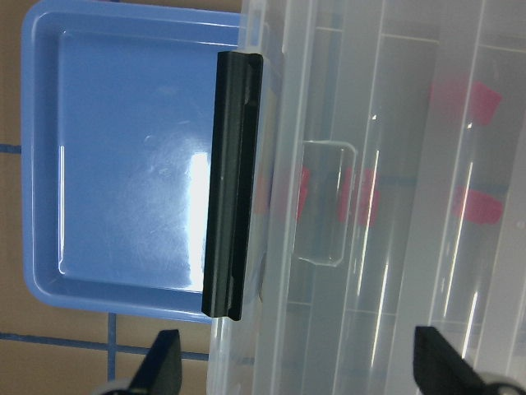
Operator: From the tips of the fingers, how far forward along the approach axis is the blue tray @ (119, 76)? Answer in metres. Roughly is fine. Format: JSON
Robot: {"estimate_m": 0.27}
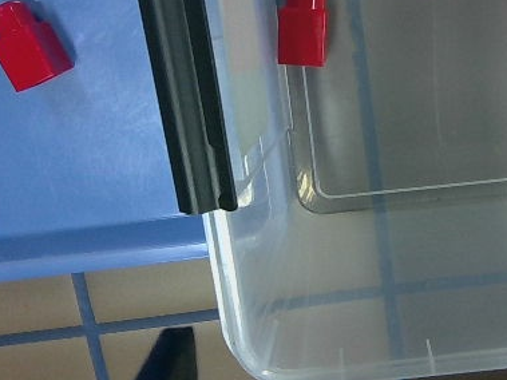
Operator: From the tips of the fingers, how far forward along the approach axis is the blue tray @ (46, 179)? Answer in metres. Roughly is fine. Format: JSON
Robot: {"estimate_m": 0.30}
